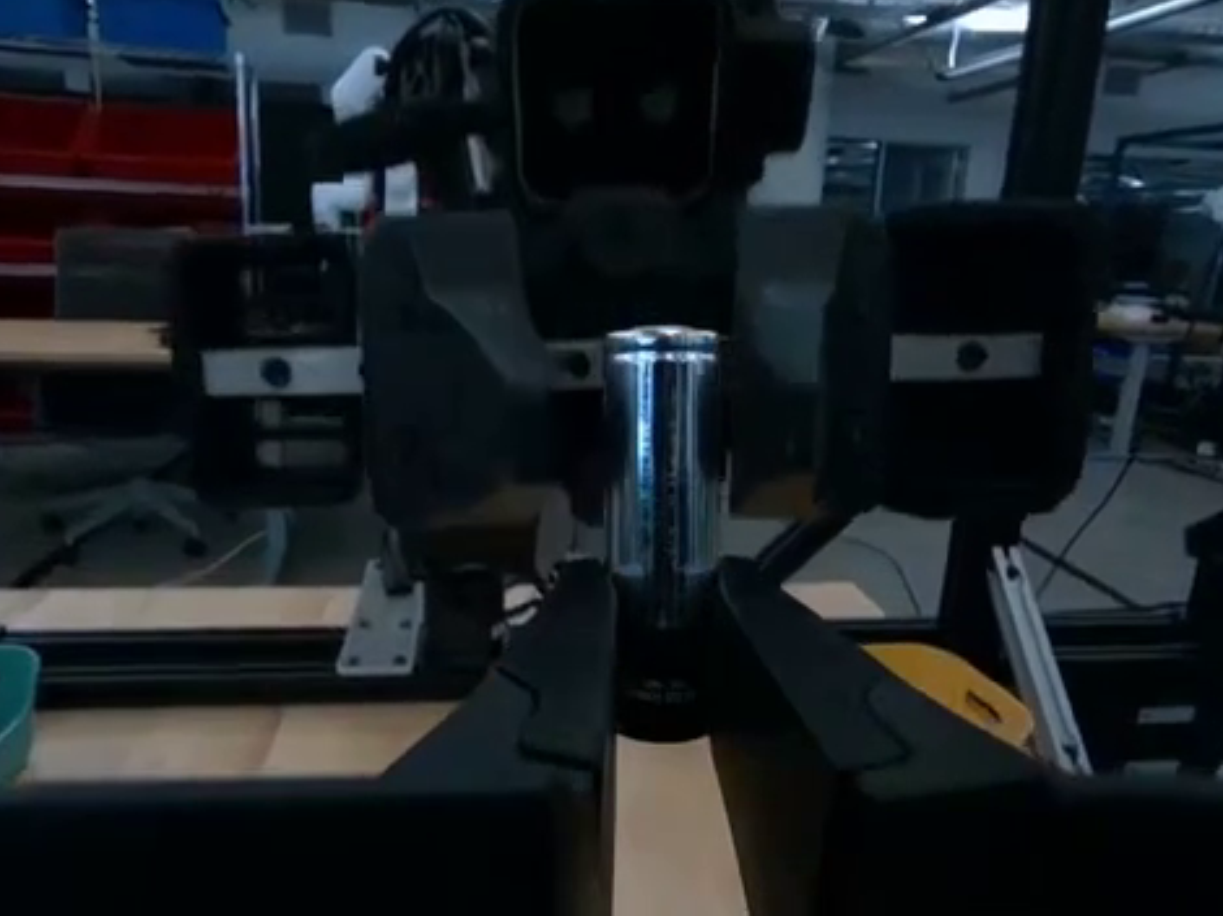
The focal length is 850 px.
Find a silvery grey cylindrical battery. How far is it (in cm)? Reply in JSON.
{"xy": [662, 394], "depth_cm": 9.4}
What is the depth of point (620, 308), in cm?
17.4
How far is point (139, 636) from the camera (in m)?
0.59
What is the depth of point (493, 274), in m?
0.15
